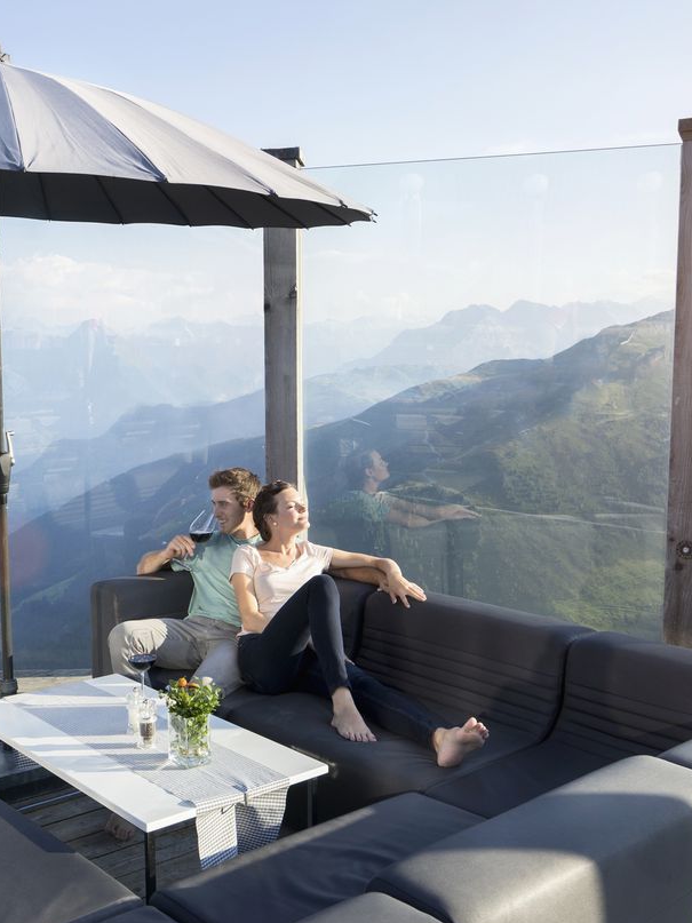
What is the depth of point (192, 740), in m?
2.621
